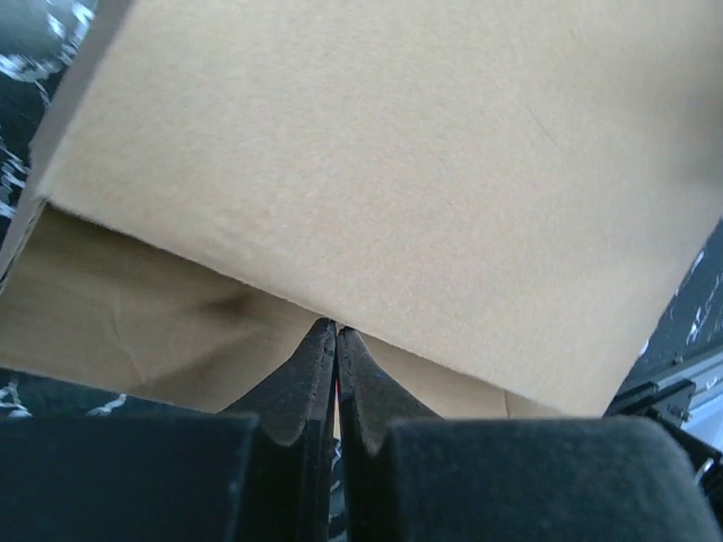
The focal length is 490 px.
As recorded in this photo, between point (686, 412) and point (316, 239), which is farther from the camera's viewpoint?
point (686, 412)

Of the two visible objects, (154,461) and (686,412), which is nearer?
(154,461)

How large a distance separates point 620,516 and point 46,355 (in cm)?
15.9

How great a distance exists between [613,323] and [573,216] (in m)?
0.057

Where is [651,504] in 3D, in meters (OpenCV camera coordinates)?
(0.018, 0.015, 0.031)

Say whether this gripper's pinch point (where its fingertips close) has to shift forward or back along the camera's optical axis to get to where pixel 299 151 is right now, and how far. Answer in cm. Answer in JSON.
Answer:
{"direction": "back", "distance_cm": 2.4}

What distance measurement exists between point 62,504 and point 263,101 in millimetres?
104

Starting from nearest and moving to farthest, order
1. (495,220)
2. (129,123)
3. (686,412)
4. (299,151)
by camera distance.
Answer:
(129,123), (299,151), (495,220), (686,412)

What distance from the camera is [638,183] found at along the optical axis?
0.192 meters

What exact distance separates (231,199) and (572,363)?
0.148 m

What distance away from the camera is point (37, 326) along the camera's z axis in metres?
0.142

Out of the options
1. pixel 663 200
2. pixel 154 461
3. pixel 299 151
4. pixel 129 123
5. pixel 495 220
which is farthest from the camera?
pixel 663 200

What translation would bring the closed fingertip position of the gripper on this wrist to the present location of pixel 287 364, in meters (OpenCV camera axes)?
(-0.008, 0.001, -0.043)

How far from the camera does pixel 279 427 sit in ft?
0.237

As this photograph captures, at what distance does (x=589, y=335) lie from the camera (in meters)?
0.197

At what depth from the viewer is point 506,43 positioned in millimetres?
145

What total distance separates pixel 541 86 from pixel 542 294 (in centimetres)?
7.1

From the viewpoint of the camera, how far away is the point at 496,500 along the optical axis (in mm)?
31

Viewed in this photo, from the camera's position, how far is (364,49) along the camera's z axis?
0.413ft

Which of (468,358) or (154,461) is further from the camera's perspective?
(468,358)

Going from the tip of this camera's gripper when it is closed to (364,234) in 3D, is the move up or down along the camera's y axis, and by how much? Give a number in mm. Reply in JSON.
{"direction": "up", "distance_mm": 30}

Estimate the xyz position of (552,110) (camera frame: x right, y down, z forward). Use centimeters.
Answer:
(6.3, -5.3, 16.2)

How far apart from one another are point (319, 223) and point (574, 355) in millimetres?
123

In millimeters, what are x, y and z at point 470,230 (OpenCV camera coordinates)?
(34, -13, 157)

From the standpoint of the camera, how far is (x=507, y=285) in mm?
170

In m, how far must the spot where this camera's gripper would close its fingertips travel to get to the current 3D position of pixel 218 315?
0.045

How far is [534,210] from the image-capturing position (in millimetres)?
168
